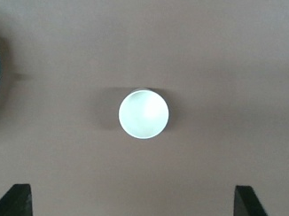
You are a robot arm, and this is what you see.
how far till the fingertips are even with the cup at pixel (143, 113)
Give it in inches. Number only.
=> 14.5
